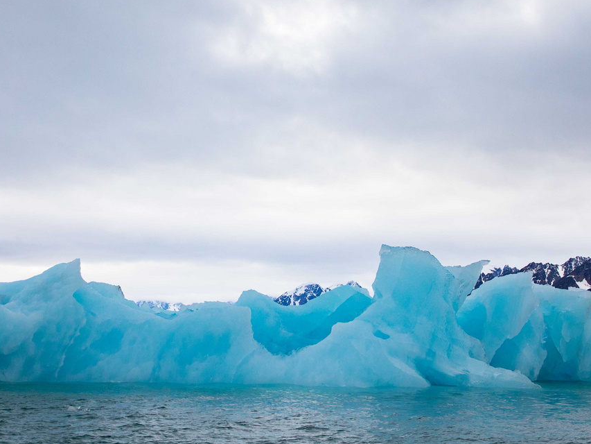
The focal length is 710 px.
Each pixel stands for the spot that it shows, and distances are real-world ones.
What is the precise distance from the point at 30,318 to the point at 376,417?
541 inches

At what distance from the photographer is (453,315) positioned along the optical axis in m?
29.0

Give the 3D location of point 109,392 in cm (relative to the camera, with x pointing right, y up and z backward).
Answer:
(-670, -615, -2584)

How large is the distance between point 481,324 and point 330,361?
7.55m

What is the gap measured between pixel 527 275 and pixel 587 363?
264 inches

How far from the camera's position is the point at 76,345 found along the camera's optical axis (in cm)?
2858

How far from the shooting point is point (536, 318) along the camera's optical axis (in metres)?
30.8

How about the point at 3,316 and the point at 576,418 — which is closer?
the point at 576,418

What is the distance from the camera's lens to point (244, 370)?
2909cm

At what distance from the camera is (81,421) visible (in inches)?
720

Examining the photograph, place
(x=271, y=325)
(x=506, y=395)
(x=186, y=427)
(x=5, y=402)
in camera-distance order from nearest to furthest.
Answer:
(x=186, y=427)
(x=5, y=402)
(x=506, y=395)
(x=271, y=325)

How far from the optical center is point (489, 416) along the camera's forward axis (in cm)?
1994

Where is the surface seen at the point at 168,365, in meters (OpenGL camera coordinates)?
(-5.25, -5.97, -29.59)

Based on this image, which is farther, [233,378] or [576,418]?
[233,378]

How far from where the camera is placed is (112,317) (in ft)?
94.5

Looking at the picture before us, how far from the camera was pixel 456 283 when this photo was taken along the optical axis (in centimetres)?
2997

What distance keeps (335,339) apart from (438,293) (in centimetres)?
455

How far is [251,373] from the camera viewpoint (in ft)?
95.0

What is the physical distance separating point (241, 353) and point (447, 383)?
8.48 meters

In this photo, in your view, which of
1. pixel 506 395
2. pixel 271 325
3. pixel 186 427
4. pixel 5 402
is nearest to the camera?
pixel 186 427

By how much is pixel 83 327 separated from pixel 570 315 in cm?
2114

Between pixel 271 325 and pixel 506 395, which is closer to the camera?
pixel 506 395

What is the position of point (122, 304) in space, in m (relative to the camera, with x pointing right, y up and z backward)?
(-7.12, -3.44, -29.41)
